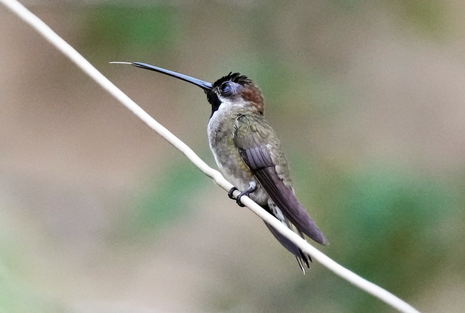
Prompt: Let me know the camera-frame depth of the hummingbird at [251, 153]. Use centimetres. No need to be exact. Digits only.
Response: 29

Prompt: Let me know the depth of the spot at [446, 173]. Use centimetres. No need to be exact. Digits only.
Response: 41

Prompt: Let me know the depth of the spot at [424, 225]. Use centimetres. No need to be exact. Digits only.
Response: 39

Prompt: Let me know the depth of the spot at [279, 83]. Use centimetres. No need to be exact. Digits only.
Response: 43

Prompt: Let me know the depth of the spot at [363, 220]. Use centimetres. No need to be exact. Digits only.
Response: 39

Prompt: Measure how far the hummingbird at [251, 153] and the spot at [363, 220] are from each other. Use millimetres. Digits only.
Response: 124

